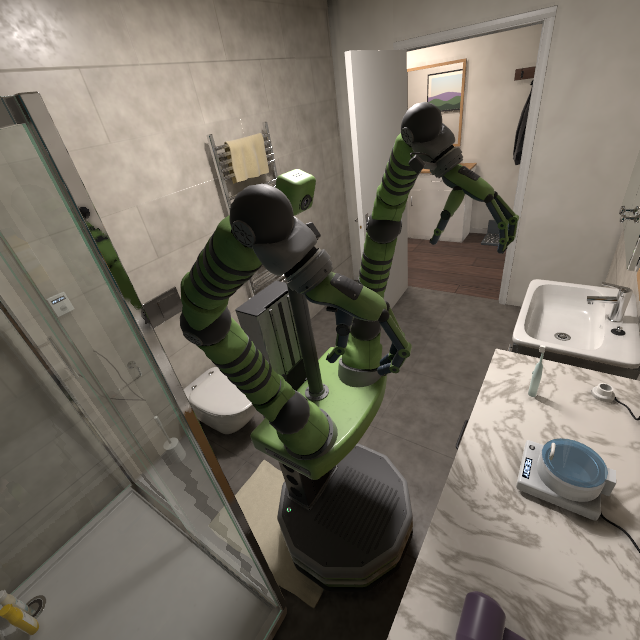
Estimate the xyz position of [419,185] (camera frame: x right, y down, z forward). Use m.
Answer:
(1.255, -1.696, 4.408)

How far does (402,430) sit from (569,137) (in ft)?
7.474

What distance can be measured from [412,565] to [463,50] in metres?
4.736

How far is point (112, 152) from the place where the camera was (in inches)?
67.38

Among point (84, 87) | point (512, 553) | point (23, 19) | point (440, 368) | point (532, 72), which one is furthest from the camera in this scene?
point (532, 72)

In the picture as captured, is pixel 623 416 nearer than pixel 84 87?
Yes

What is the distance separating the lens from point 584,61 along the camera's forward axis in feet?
7.078

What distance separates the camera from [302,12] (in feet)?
8.387

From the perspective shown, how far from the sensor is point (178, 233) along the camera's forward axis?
2094 millimetres

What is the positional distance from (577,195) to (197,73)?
8.717ft

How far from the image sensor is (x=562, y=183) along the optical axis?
99.72 inches

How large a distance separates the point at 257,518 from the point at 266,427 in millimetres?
997

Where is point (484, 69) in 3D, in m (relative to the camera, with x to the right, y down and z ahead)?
(1.776, -2.705, 3.776)

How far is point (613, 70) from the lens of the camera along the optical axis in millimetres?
2111

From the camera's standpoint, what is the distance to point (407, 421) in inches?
89.88

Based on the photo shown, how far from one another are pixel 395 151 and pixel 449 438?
6.136 feet

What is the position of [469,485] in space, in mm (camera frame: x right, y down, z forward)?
(432, 478, 1010)

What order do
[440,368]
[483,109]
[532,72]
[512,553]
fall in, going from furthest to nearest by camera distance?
[483,109], [532,72], [440,368], [512,553]

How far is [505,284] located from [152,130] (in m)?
2.928

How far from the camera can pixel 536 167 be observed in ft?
8.424

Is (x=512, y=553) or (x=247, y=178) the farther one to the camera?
(x=247, y=178)

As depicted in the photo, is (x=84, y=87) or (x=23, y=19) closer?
(x=23, y=19)

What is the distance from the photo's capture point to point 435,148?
26.15 inches
